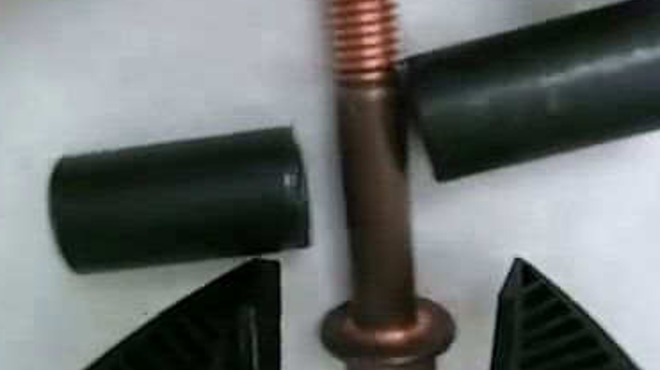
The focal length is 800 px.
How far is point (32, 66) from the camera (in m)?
0.123
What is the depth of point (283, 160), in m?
0.115
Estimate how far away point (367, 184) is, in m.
0.119
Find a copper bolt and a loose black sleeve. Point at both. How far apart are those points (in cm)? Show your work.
Copper bolt: at (363, 128), depth ≈ 11.6 cm
Loose black sleeve: at (180, 201), depth ≈ 11.5 cm
Gap in the image plane ≈ 2.8 cm
Depth gap = 11.6 − 11.5 = 0.1 cm
Straight-line distance = √(gap in the image plane² + depth gap²) = √(2.8² + 0.1²) = 2.8 cm
